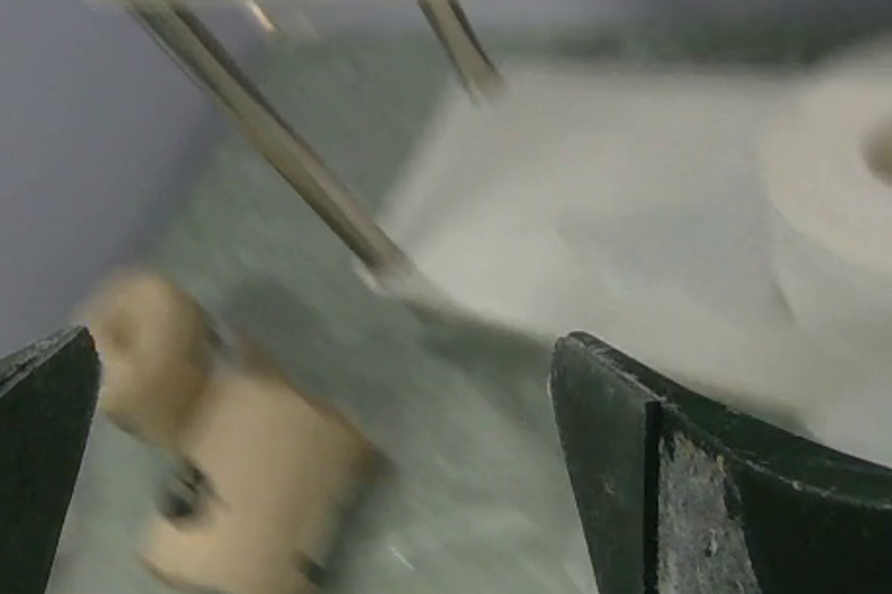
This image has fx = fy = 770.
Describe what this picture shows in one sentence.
A blurry close-up shows dark gripper jaws over a greenish surface with a tan object, two thin metallic rods and a white roll-like item with a hole on a flat white area.

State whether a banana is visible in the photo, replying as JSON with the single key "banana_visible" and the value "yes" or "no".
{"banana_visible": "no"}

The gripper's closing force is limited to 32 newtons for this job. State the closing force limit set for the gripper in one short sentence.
The closing force limit is 32 newtons.

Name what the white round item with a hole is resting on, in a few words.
A flat white surface

Find the depth of the white roll at column 885, row 180. Roughly is fine. Write numbers in words.
two hundred ninety-seven millimetres

